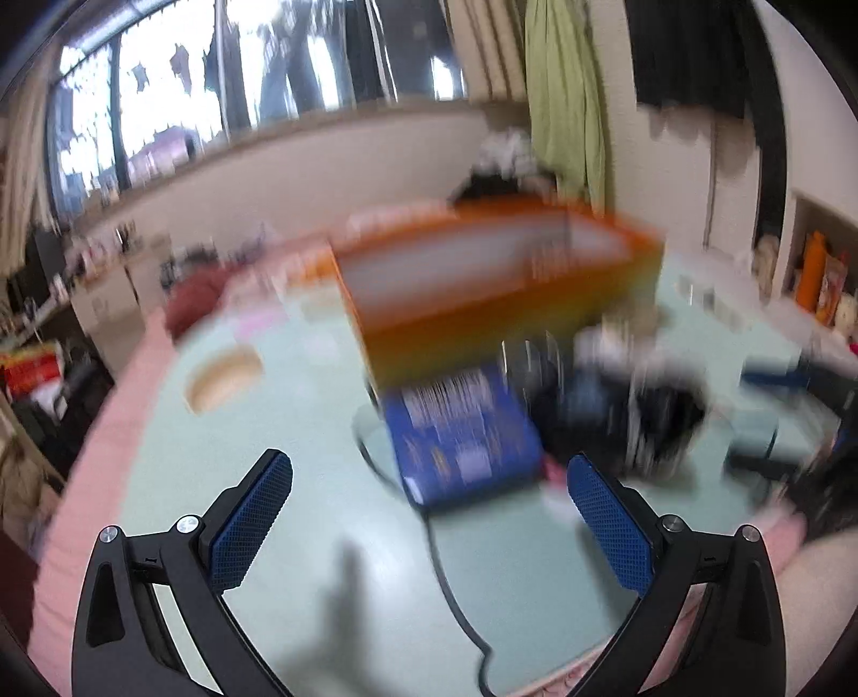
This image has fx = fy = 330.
Camera distance of the blue tin? I'd say 141 mm.
For a 100 mm opening, is the blue tin narrow enough? (Y/N) Y.
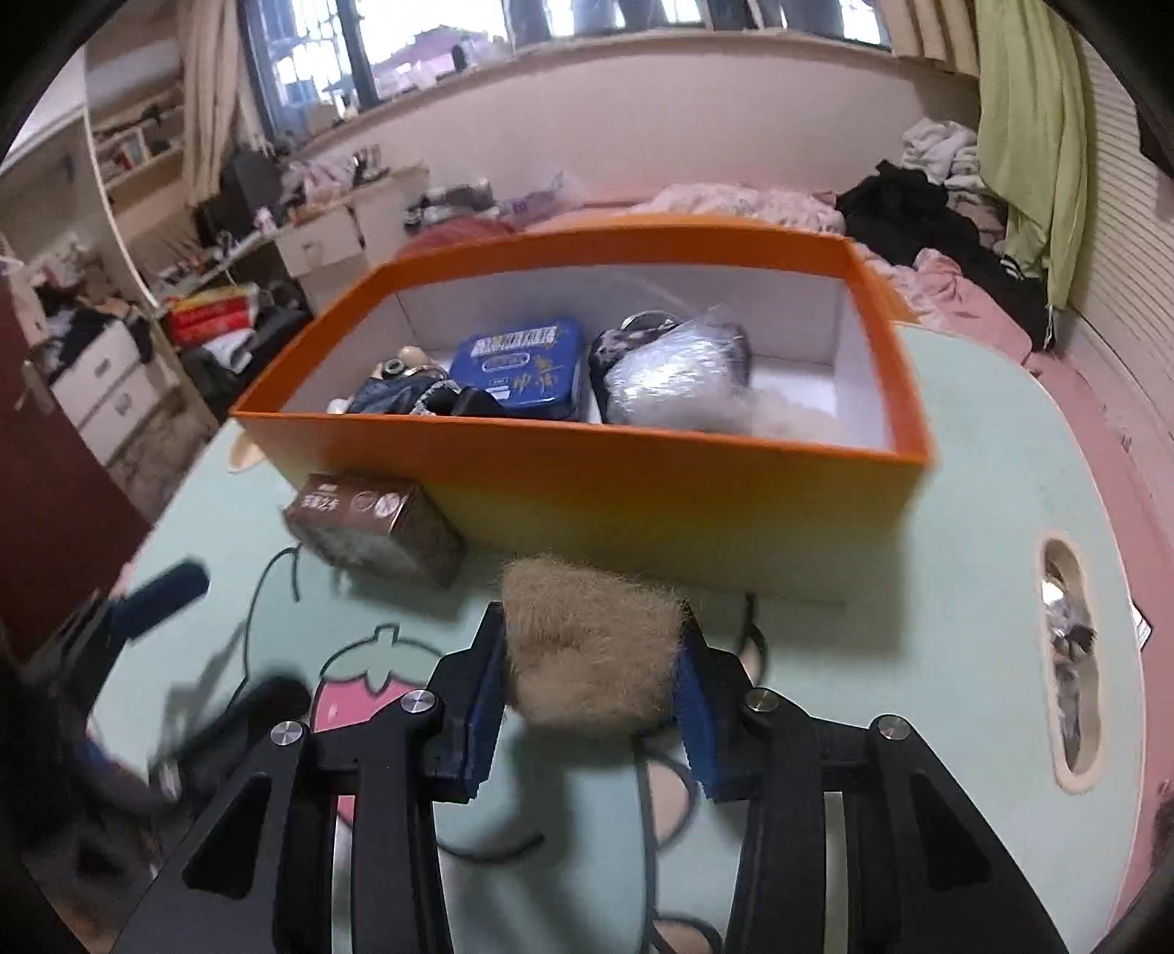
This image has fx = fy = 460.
Camera distance of the orange box? I'd say 106 mm.
For a 68 mm opening, is the fluff ball narrow enough? (Y/N) Y.
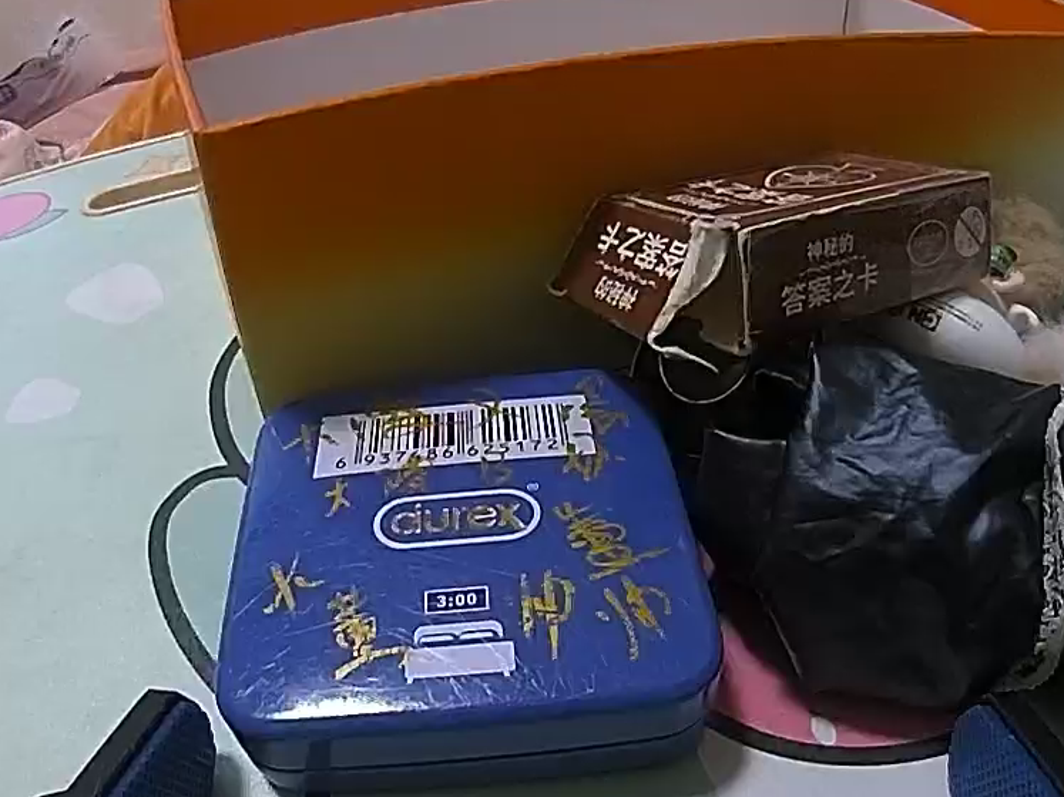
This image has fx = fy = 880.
Camera distance of the open orange box at column 654, row 170? I'd say 143 mm.
